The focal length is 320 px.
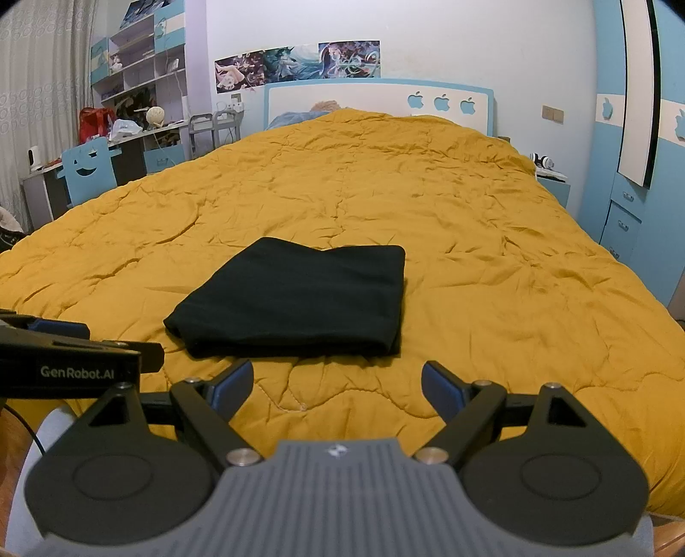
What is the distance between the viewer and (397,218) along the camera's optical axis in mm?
647

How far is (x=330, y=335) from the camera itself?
0.899ft

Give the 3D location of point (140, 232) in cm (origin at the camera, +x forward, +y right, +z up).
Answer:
(63.7, -46.6, 12.6)

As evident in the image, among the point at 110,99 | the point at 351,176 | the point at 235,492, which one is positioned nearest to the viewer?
the point at 235,492

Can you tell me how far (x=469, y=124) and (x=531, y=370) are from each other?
6.474 feet

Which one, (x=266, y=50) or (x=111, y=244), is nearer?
(x=111, y=244)

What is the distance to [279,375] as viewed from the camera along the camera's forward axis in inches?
10.36

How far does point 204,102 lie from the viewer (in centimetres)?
199.6

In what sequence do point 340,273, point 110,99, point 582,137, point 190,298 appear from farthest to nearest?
point 110,99
point 582,137
point 340,273
point 190,298

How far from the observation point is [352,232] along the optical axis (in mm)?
594

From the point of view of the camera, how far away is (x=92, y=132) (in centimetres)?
186.2

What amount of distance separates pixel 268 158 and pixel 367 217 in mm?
779

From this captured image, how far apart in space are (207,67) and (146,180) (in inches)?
66.23

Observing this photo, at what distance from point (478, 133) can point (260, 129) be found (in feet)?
5.008

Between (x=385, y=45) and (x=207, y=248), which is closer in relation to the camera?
(x=207, y=248)

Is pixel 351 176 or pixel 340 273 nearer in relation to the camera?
pixel 340 273

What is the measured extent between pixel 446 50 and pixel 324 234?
6.145 feet

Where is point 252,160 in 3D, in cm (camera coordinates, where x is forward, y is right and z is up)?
(119.0, -35.1, 50.4)

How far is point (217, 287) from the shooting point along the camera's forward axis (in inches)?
13.91

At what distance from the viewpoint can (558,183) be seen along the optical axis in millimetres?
1470

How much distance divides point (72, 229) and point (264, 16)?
205.1 cm

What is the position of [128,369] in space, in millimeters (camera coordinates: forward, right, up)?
(122, -99, -39)

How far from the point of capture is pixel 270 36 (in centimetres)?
173.0
